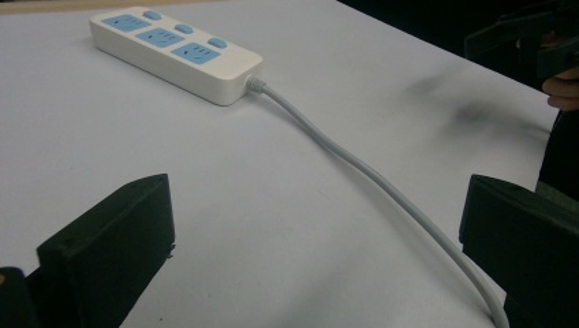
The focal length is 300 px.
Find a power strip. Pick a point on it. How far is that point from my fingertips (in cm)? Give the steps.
Where the fingertips would meet: at (314, 183), depth ~ 11.4 cm
Power strip: at (187, 56), depth ~ 27.0 cm
Forward = object depth - fingertip depth = 27.0 - 11.4 = 15.6 cm
Right of the fingertips ~ -10.3 cm
Down from the fingertips ~ -10.6 cm
Total distance = sqrt(forward**2 + right**2 + down**2) = sqrt(15.6**2 + (-10.3)**2 + (-10.6)**2) = 21.5 cm
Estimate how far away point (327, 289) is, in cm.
17.3
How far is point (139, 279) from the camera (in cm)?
7.2
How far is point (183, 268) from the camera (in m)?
0.164
